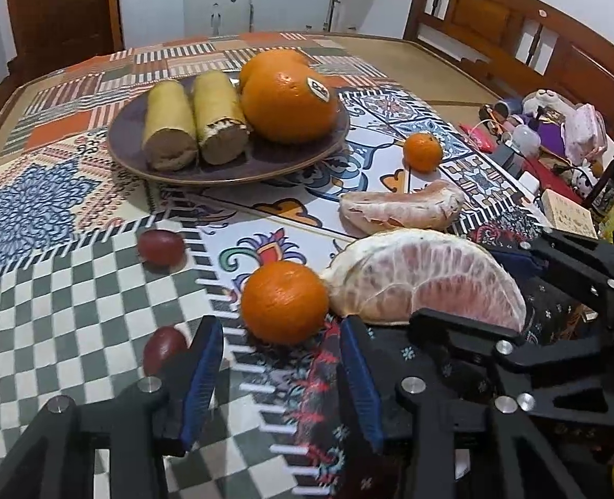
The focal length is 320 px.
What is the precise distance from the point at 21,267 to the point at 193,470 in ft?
0.53

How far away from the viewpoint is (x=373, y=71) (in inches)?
36.36

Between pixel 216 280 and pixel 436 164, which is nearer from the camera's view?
pixel 216 280

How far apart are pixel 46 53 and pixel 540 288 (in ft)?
9.70

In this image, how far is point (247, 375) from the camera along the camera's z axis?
0.425ft

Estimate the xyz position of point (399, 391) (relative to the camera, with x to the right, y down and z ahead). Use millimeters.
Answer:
(24, 36, 74)

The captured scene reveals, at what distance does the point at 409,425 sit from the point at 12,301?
0.21 m

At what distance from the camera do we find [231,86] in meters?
0.22

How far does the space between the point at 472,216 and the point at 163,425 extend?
0.23 metres

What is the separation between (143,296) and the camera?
0.484ft

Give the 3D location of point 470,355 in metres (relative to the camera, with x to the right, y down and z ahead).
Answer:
(0.068, 0.044, 0.116)

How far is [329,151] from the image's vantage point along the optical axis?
0.661 ft

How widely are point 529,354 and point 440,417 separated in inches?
2.53

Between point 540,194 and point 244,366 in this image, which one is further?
point 540,194

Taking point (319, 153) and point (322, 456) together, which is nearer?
point (322, 456)

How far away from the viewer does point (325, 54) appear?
38.78 inches

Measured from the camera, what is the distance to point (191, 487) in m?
0.09

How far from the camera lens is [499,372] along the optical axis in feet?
0.32

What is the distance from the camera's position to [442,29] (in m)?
1.21

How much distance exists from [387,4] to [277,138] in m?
1.93

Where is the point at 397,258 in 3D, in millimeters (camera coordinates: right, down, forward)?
(43, 4, 147)

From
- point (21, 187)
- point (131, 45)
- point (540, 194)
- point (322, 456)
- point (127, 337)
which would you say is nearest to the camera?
point (322, 456)

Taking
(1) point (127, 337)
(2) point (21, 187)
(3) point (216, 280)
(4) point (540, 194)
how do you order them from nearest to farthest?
(1) point (127, 337) → (3) point (216, 280) → (2) point (21, 187) → (4) point (540, 194)
